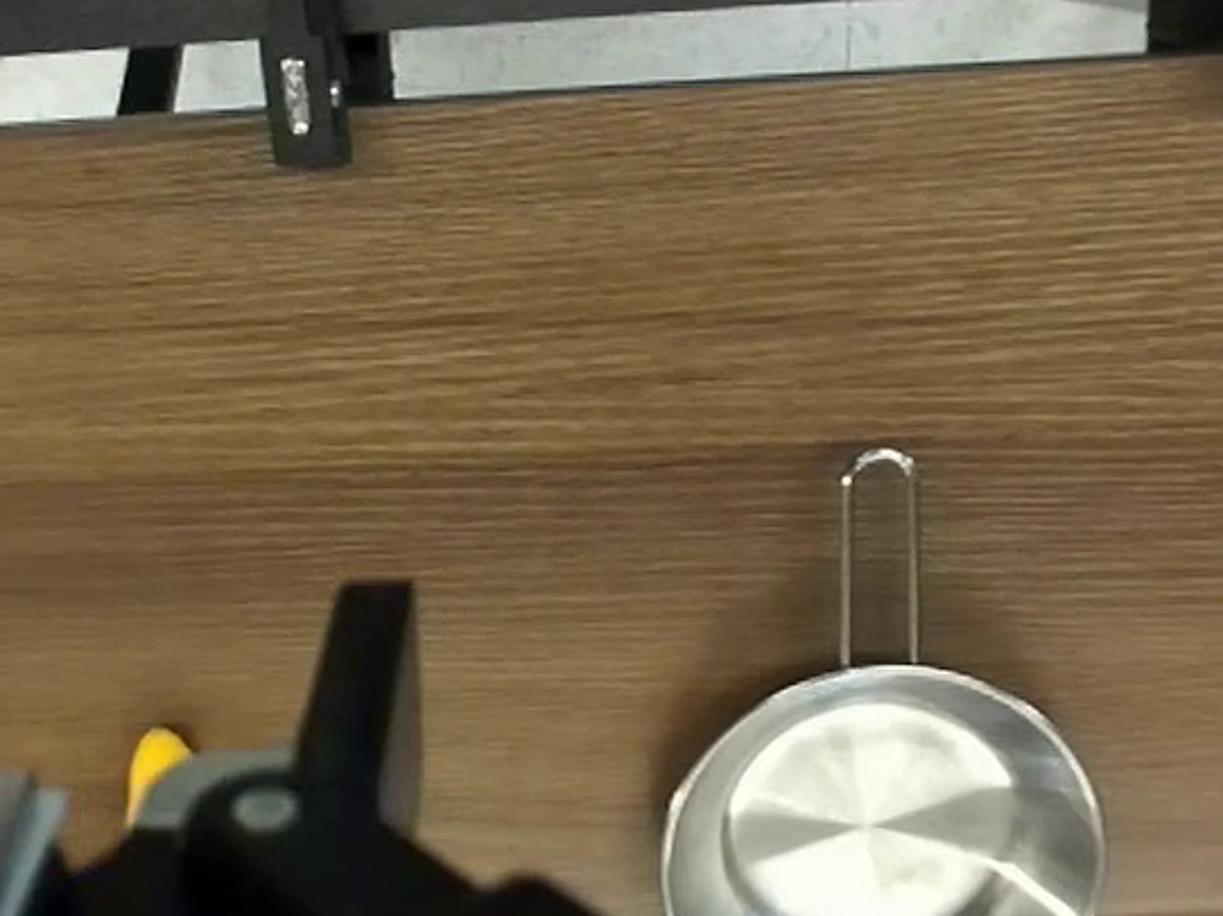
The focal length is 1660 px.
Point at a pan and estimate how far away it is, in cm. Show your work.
Pixel: (880, 815)
Edge pixels: (764, 699), (1102, 877)
Apparent size = sqrt((1102 - 764)^2 + (877 - 699)^2) = 382 px
Physical size: about 12.1 cm
Depth = focal length * physical size / apparent size = 1660 * 12.1 / 382 = 52.6 cm
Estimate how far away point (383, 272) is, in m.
0.47
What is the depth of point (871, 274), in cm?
47.3
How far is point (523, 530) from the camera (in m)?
0.50
